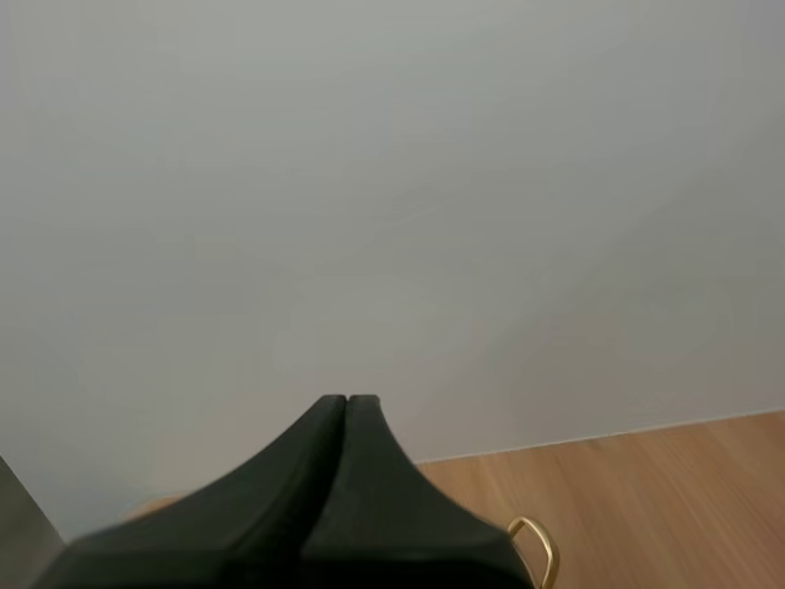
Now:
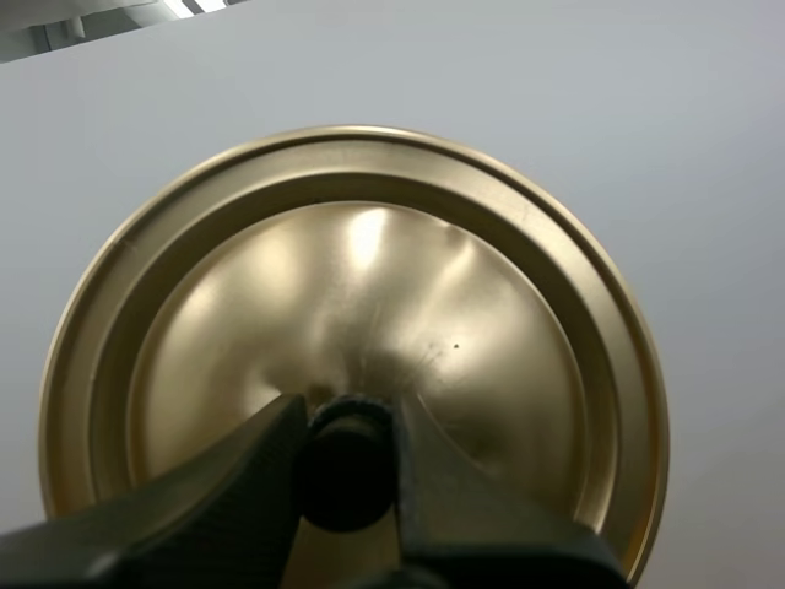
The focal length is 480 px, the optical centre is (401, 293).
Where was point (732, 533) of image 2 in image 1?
[667, 266]
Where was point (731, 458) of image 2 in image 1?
[689, 189]
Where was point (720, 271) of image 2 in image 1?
out of view
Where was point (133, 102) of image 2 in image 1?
out of view
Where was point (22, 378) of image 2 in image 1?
out of view
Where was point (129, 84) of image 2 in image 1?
out of view
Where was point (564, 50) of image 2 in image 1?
out of view
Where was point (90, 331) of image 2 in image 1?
out of view
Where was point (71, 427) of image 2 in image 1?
out of view
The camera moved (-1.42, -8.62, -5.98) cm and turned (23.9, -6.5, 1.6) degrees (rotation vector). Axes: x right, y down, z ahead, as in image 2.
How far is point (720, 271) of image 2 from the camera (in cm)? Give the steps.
Match in image 1: out of view, so can't triangulate
Estimated depth ≈ 43.8 cm
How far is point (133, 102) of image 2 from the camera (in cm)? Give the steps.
Match in image 1: out of view, so can't triangulate
Estimated depth ≈ 45.2 cm
